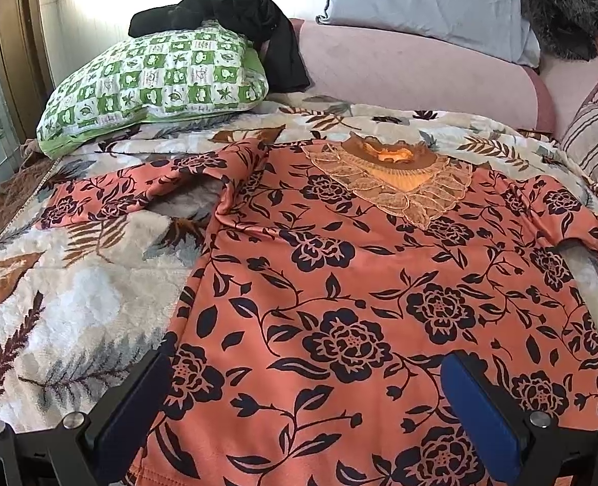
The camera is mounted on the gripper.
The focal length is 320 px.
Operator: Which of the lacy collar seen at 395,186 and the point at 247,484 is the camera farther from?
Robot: the lacy collar seen at 395,186
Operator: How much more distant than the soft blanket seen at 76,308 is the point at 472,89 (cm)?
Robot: roughly 34.4 centimeters
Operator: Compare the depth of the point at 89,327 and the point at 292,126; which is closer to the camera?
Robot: the point at 89,327
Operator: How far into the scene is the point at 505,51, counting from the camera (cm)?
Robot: roughly 61.4 centimeters
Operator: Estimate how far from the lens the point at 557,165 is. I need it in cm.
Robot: roughly 56.2 centimeters
